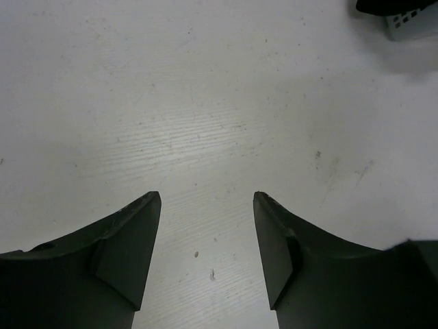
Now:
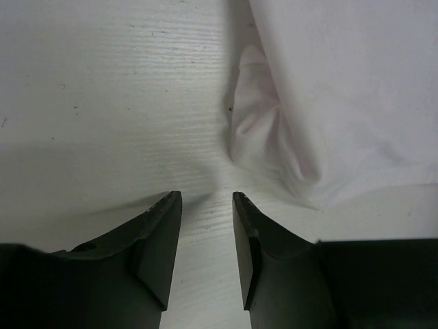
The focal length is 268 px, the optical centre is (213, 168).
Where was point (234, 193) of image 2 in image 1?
on the gripper
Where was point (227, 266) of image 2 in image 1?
out of view
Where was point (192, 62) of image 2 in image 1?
hidden
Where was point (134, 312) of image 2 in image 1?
on the gripper
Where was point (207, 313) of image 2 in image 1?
out of view
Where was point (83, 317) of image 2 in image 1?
on the gripper
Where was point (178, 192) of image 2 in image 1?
on the gripper
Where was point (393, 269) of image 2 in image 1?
on the gripper
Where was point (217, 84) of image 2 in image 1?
hidden
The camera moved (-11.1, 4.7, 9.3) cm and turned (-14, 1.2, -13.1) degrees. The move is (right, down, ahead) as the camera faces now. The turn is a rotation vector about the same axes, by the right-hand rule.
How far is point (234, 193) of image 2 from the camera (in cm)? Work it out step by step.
In image 1: it moves with the camera, so can't triangulate
Estimated depth ≈ 14.2 cm
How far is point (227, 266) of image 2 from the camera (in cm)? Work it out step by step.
In image 1: out of view, so can't triangulate
Estimated depth ≈ 17.9 cm
